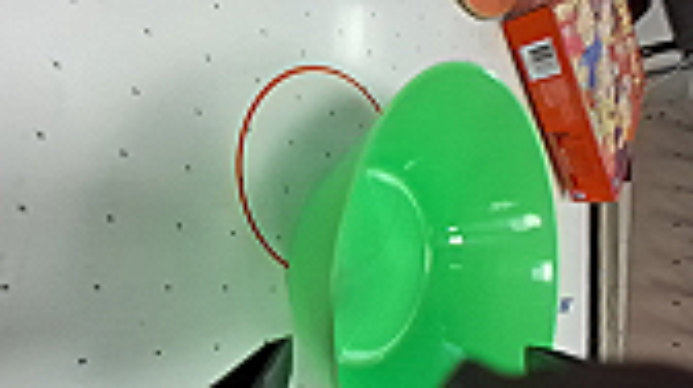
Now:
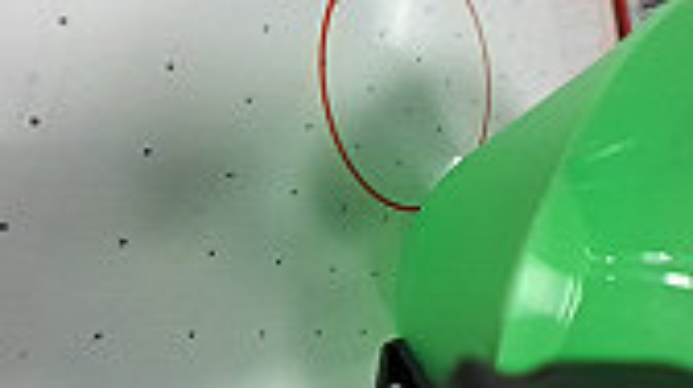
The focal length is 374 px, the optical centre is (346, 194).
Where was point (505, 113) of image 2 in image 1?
hidden
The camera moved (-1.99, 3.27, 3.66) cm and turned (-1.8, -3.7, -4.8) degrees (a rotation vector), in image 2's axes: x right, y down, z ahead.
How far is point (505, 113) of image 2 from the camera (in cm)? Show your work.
In image 1: hidden, so can't triangulate
Estimated depth: about 19.2 cm
